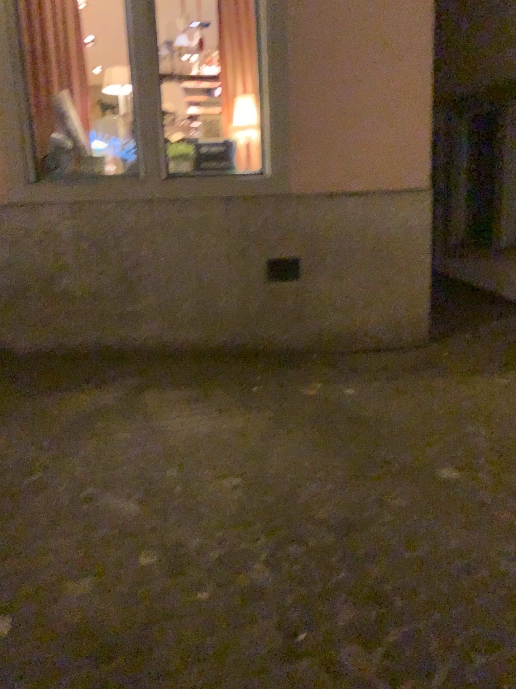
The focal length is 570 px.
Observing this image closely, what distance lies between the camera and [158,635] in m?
1.83

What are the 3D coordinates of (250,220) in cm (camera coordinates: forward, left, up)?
(489, 6, 99)

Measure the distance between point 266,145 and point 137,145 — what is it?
1.08 meters

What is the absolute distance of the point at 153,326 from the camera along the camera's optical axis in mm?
4867

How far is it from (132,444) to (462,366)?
9.73ft

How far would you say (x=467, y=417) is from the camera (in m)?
3.66

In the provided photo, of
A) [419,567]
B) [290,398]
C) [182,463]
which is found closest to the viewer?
[419,567]

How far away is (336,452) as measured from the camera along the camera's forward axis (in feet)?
10.4

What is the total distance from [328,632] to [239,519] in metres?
0.74

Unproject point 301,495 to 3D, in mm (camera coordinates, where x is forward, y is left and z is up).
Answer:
(2707, -209, -749)

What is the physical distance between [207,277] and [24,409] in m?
1.86

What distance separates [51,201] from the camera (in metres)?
4.56

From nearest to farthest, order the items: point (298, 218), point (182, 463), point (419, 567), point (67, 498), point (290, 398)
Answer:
point (419, 567) < point (67, 498) < point (182, 463) < point (290, 398) < point (298, 218)

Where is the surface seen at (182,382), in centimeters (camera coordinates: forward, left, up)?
(434, 56, -34)

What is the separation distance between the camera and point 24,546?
7.42 feet

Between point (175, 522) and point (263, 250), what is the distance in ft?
9.69

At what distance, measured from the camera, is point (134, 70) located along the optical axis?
450 centimetres

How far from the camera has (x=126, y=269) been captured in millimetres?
4746

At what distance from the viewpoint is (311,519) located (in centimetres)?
252

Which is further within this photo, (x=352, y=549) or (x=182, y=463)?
(x=182, y=463)

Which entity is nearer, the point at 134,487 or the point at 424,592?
the point at 424,592

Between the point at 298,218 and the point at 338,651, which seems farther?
the point at 298,218

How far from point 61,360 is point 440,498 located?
3.31 meters
